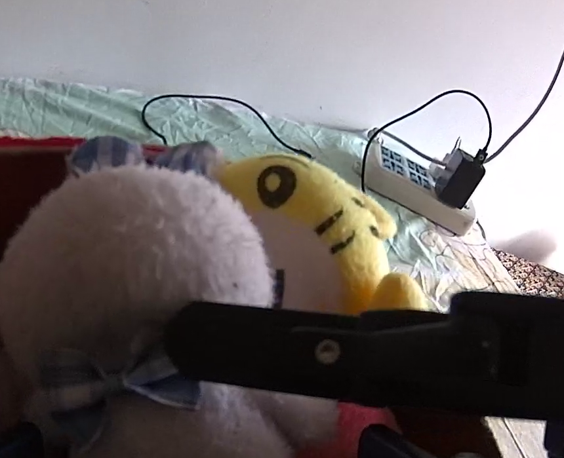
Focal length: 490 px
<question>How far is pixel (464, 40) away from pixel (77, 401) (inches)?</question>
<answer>31.5</answer>
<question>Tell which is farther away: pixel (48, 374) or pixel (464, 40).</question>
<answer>pixel (464, 40)</answer>
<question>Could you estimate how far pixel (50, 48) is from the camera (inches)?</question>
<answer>21.0</answer>
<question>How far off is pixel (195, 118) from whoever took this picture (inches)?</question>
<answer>23.8</answer>
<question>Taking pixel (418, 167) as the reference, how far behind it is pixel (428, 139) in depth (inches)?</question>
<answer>6.1</answer>
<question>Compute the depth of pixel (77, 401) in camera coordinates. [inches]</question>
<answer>4.1</answer>
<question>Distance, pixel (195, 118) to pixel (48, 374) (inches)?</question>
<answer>20.9</answer>
